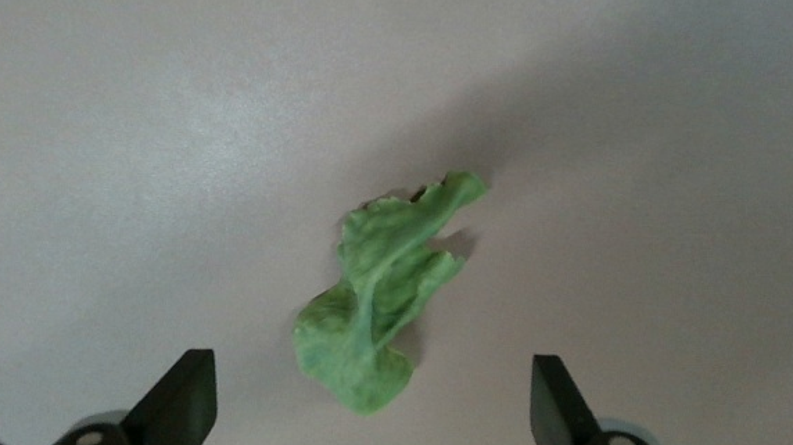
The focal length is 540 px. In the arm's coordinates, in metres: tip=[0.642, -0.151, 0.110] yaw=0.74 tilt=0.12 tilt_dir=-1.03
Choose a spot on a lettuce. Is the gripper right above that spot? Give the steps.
Lettuce: pixel (383, 297)
Going straight down, the gripper lands at: (388, 279)
Error right in the picture ≈ -0.003 m
Error up in the picture ≈ -0.008 m
Picture right, in the arm's axes = (cos(yaw), sin(yaw)) = (cos(0.74), sin(0.74)) = (0.738, 0.674)
Picture up, in the arm's axes = (-sin(yaw), cos(yaw)) = (-0.674, 0.738)
Move = error right × picture right + error up × picture up = -0.003 × (0.738, 0.674) + (-0.008) × (-0.674, 0.738) = (0.003, -0.008) m
Target = tip + move = (0.642, -0.151) + (0.003, -0.008) = (0.645, -0.159) m
Length of the move = √(0.003² + (-0.008)²) = 0.009 m
Lined up (within 0.02 m)? 0.009 < 0.02, so yes
